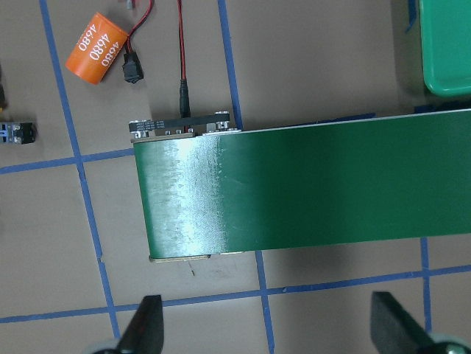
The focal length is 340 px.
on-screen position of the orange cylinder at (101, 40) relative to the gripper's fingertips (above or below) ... above
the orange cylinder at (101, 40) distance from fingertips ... 395 millimetres
